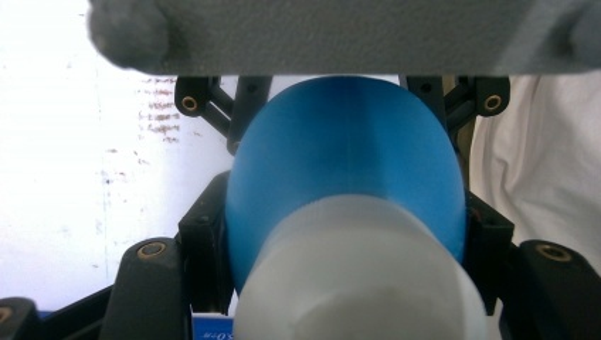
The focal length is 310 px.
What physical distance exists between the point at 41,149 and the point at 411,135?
1.177 ft

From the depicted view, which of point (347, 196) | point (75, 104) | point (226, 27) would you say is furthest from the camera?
point (75, 104)

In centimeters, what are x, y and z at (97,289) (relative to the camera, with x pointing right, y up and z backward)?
(-21.6, -12.8, -32.6)

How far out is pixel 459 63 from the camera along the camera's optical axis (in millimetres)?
48

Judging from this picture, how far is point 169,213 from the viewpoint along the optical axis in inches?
12.28

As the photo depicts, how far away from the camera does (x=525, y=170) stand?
332mm

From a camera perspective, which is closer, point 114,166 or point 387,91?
point 387,91

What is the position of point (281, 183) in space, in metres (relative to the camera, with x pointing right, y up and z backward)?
(-0.004, -0.003, -0.075)

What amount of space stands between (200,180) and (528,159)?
347 millimetres

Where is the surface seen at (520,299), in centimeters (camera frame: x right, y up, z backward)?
(5.0, -2.9, -6.9)

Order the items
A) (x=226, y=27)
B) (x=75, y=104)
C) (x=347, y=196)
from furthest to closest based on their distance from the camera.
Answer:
1. (x=75, y=104)
2. (x=347, y=196)
3. (x=226, y=27)

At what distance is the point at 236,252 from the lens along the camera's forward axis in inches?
3.19

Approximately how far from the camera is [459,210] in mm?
81

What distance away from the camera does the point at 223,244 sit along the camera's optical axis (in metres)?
0.084

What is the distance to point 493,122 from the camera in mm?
355

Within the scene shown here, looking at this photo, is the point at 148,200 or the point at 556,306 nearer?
the point at 556,306

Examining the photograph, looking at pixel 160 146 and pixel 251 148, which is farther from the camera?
pixel 160 146

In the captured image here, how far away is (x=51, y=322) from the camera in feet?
0.211

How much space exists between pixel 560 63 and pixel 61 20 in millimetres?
367

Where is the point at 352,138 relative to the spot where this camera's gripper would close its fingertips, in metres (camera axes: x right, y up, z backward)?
(0.002, 0.014, 0.039)

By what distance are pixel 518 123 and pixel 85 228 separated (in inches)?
18.77

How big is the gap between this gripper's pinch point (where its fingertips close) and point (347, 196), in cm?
4.5

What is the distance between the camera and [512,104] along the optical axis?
341 mm

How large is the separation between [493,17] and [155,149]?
308 millimetres

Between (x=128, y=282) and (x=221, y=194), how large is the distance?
0.118ft

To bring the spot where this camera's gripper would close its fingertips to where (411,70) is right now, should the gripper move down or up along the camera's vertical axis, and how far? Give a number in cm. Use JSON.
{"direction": "up", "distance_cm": 2.3}

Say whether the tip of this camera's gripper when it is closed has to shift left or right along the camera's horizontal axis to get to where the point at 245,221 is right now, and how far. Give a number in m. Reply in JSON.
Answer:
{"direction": "left", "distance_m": 0.024}
